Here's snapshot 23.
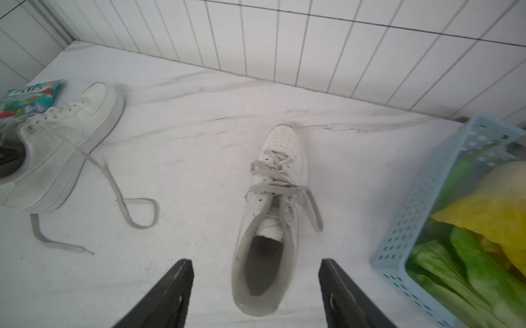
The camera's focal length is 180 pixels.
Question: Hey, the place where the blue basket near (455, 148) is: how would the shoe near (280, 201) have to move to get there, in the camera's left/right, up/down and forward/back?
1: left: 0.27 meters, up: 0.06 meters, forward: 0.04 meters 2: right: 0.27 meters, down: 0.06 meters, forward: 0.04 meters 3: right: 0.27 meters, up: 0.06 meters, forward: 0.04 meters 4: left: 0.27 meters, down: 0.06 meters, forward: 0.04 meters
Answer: 3

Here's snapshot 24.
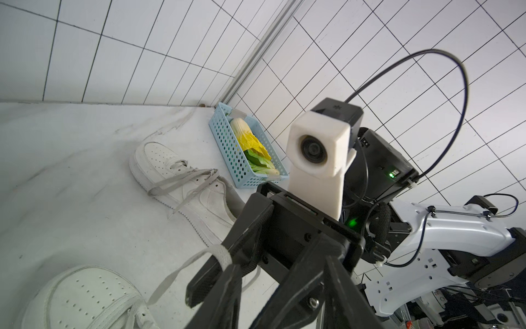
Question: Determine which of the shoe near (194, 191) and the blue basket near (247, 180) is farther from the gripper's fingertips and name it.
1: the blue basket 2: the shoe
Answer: 1

